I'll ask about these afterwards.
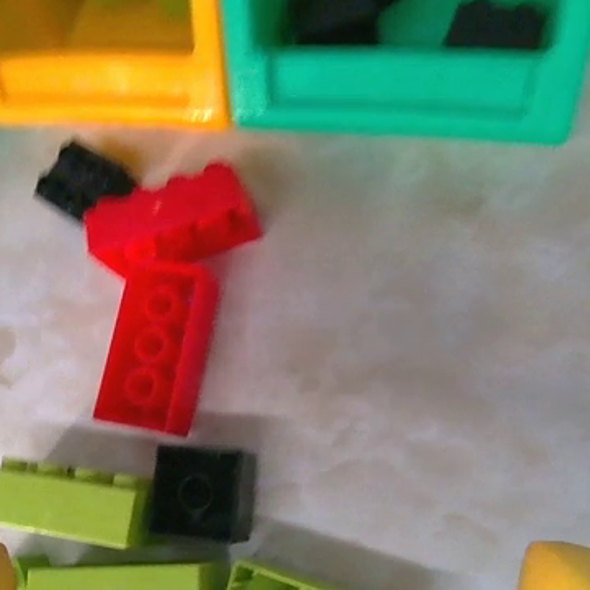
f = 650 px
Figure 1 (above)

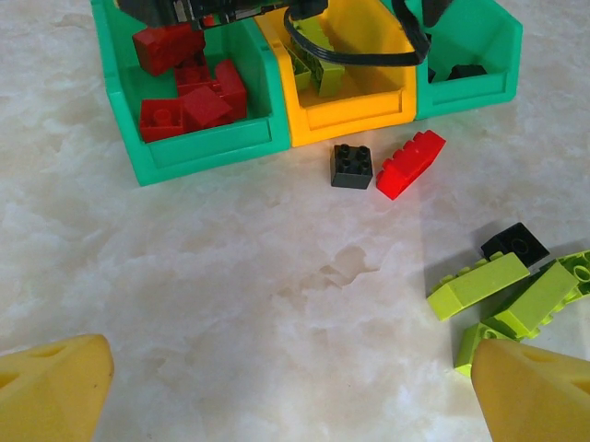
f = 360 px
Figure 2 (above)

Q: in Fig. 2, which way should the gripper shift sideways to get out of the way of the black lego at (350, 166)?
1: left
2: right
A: 1: left
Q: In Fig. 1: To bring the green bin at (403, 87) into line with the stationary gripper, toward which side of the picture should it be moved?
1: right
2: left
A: 2: left
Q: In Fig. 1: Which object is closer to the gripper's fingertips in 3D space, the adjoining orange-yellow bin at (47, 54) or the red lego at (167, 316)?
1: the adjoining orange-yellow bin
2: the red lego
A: 2: the red lego
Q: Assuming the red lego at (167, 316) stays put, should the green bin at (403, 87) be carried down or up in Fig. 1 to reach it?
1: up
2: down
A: 2: down
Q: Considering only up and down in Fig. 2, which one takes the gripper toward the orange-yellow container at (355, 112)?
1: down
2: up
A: 2: up
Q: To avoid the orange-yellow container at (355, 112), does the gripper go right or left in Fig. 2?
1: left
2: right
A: 1: left
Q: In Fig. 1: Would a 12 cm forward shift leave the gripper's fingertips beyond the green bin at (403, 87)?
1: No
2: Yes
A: 1: No
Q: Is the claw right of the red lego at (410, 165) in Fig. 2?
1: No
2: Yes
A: 1: No
